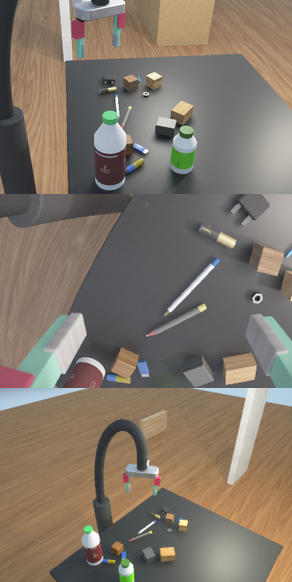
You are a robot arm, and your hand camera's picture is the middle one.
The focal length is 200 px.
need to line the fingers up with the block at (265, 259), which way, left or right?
Pretty sure it's right.
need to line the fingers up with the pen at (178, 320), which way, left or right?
Pretty sure it's right.
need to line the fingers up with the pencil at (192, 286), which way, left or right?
Pretty sure it's right.
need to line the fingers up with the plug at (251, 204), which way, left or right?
Pretty sure it's right.
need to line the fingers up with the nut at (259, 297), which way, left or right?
Pretty sure it's right.
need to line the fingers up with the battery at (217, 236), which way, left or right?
Pretty sure it's right.
